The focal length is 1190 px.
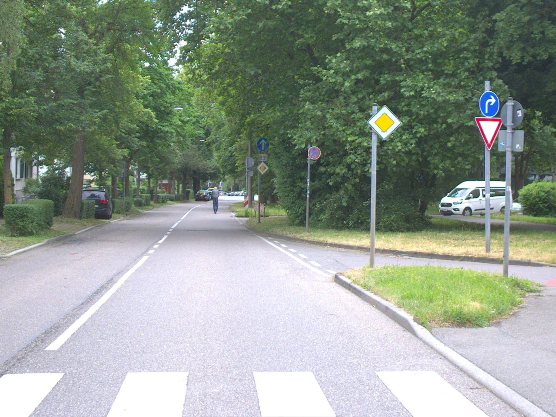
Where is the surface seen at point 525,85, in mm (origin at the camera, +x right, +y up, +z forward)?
(8187, 4030, 39366)

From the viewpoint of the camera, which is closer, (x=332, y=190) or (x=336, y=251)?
(x=336, y=251)

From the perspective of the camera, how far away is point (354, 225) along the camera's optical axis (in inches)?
1611

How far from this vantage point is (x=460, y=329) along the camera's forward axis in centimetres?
1249

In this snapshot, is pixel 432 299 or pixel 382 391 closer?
pixel 382 391

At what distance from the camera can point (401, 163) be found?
125 feet

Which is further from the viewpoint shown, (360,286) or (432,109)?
(432,109)

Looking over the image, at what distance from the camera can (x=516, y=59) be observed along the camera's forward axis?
4476 cm

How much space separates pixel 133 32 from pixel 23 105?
17.7 meters

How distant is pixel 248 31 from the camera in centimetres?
4243

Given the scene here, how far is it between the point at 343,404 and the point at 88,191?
4327 cm

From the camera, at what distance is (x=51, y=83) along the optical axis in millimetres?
41757

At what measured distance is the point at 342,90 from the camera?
4171 centimetres

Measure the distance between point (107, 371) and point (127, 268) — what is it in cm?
1318

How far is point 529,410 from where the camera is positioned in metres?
8.33

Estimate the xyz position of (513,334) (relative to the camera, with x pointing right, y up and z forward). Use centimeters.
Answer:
(244, -130, 1237)

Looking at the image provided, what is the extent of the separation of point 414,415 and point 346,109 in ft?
101

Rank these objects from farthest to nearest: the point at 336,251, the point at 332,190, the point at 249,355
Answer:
the point at 332,190 → the point at 336,251 → the point at 249,355

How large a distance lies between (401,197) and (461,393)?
3105 centimetres

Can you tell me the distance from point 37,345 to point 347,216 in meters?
30.1

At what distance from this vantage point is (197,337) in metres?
12.2

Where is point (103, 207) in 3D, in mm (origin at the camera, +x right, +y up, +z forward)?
(-8506, 43, 57901)

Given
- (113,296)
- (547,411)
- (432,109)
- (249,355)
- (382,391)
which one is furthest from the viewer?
(432,109)
